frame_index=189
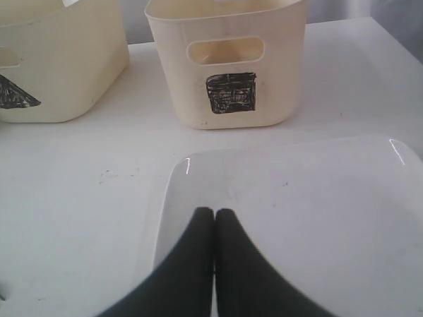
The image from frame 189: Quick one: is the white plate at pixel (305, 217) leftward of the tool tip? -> no
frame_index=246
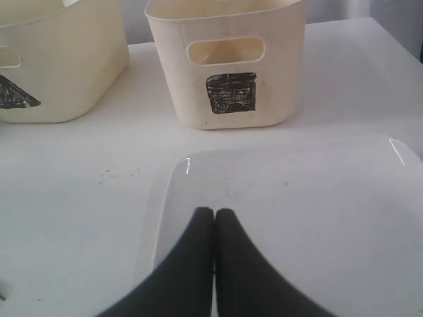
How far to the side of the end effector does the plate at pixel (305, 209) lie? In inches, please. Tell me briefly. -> 3.6 inches right or so.
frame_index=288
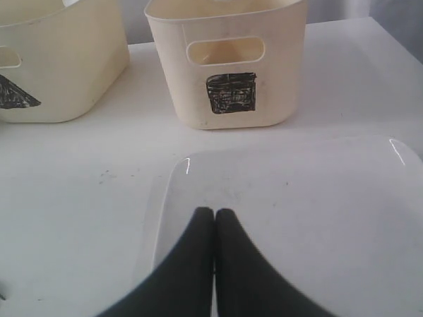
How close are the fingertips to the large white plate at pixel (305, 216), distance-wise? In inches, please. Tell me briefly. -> I estimate 8.8 inches.
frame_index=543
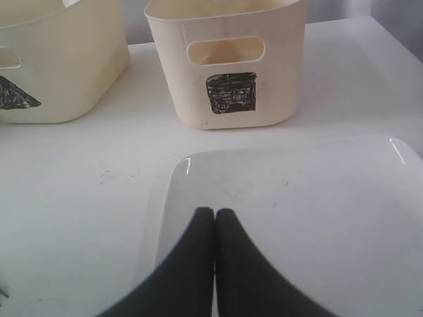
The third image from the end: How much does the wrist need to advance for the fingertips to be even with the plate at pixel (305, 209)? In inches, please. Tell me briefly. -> Around 7.2 inches to go.
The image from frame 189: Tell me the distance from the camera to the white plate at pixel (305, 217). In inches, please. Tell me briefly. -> Approximately 12.7 inches.
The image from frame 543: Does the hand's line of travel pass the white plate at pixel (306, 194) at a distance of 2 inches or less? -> no
